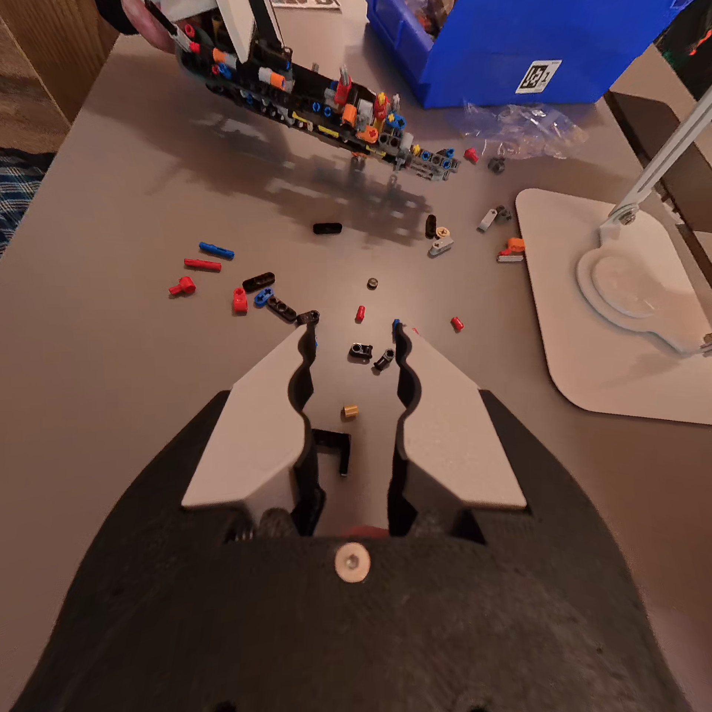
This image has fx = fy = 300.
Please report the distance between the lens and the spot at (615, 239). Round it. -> 0.28 m
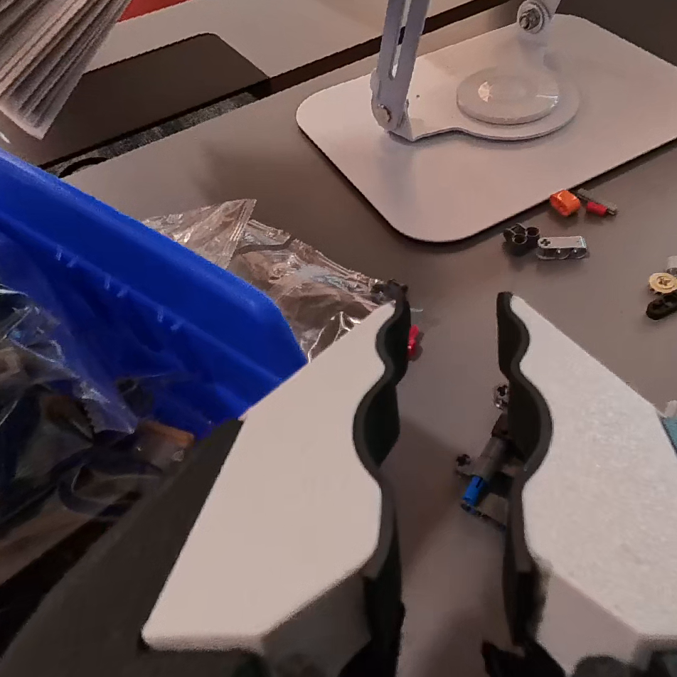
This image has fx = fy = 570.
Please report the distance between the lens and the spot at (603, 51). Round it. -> 0.37 m
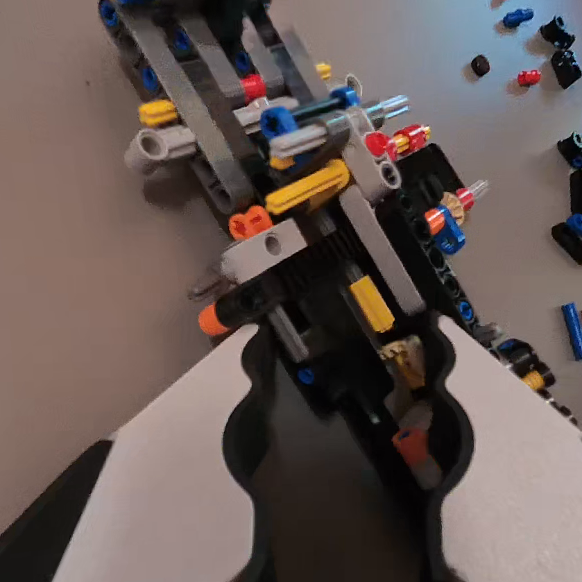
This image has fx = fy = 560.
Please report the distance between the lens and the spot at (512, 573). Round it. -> 0.06 m
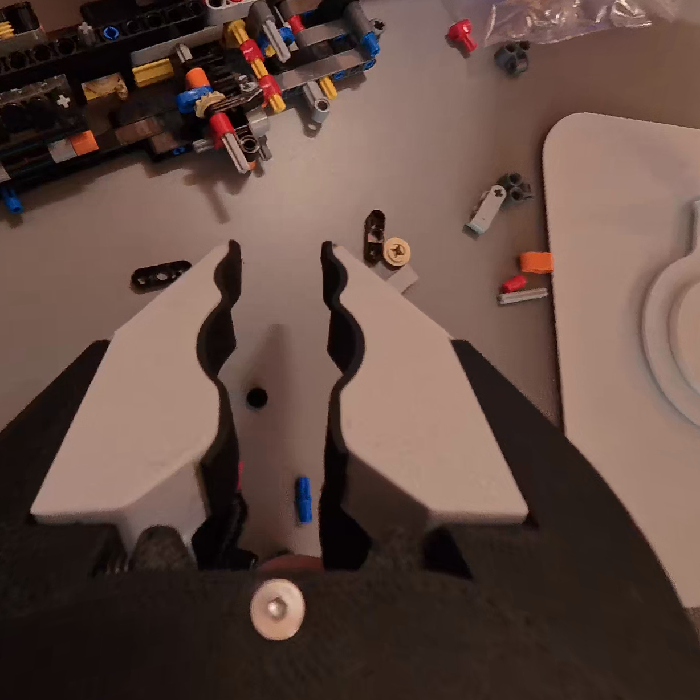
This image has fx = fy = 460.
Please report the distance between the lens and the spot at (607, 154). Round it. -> 0.24 m
